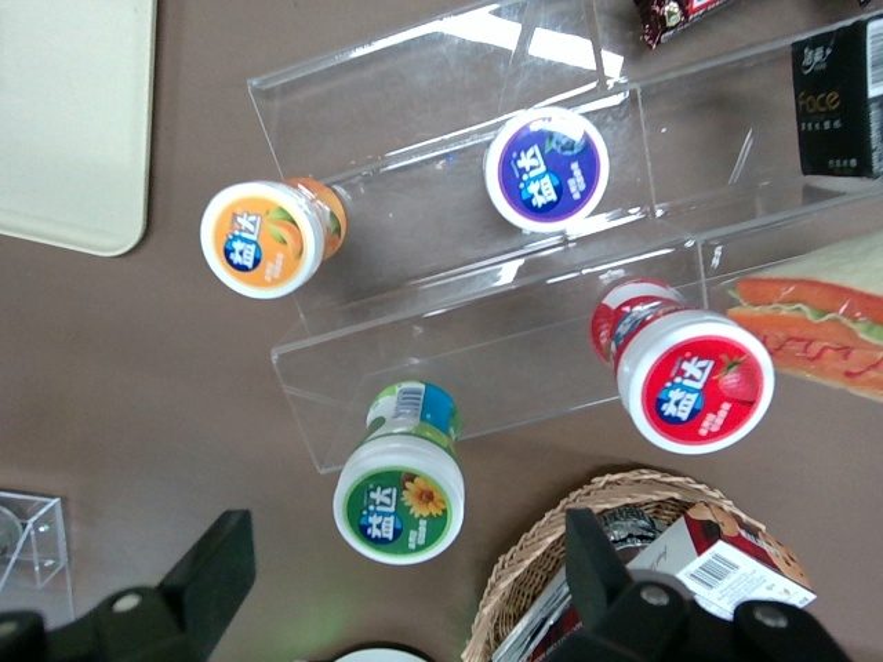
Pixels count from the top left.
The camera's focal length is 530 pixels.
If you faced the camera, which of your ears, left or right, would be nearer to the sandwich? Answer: left
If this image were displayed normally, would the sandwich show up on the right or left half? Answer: right
